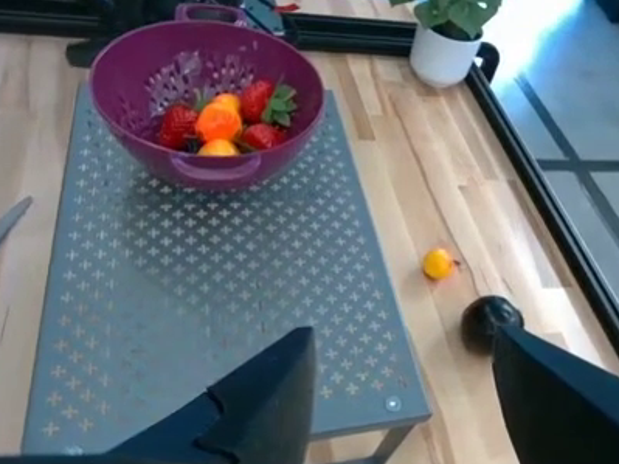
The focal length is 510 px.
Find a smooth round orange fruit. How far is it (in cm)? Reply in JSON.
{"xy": [438, 261], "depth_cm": 52.8}
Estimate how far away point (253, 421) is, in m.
0.067
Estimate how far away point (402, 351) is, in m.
0.326
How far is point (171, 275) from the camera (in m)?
0.327
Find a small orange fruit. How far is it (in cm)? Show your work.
Location: (217, 124)
Edge pixels: (196, 122), (241, 122)
Size in pixels = 241 - 196 = 45 px
True size ≈ 3.1 cm
Depth = focal length × true size / size in pixels = 510 × 3.1 / 45 = 35.1 cm
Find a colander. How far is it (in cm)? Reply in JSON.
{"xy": [204, 53], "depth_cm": 38.5}
